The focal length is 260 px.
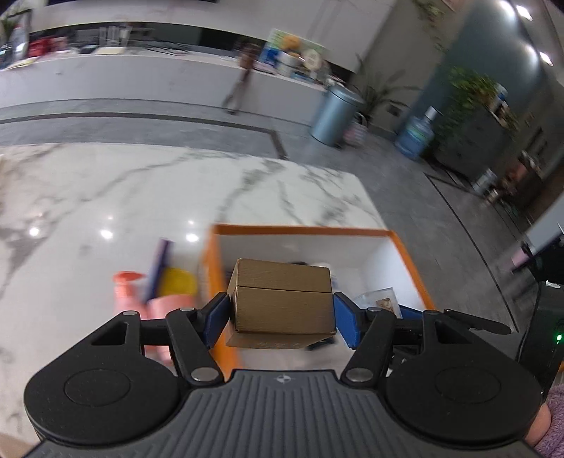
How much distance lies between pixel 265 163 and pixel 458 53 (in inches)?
91.47

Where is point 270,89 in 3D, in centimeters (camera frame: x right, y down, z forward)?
(-7.5, -91.2, 146.9)

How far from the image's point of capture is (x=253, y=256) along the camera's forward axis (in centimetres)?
33.7

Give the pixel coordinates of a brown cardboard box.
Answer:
(282, 299)

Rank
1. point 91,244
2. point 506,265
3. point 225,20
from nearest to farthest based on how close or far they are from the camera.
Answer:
point 91,244, point 225,20, point 506,265

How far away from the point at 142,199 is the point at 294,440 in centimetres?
43.0

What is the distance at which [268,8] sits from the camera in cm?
119.0

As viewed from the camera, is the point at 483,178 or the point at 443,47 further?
the point at 483,178

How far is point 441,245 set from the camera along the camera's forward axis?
1.465m

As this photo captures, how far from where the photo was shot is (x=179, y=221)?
0.391 m

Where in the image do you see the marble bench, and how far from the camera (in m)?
(105, 197), 0.361 m

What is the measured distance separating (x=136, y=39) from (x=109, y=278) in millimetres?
1674

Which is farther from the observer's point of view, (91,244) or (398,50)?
(398,50)

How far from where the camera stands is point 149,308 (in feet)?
0.852

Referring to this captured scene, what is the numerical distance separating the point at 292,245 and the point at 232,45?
1.681 metres

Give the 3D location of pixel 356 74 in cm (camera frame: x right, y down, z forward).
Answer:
(56.2, -122.8, 167.6)

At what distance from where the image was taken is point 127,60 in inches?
40.96

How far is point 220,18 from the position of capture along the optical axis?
3.876ft

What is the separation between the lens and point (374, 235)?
15.09 inches
